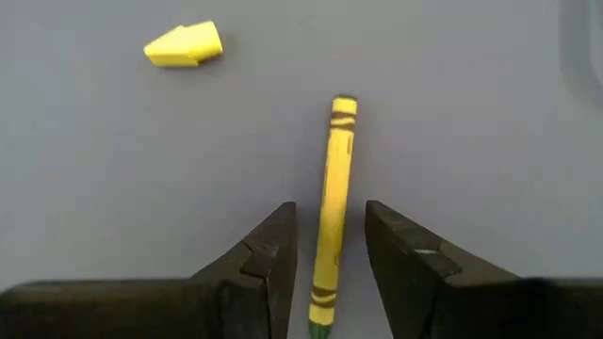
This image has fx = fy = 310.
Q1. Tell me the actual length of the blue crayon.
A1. The camera can't see the blue crayon from here.

Q2. Can you see a yellow stub? (yes/no)
A2. Yes.

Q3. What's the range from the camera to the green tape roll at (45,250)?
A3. I can't see the green tape roll here.

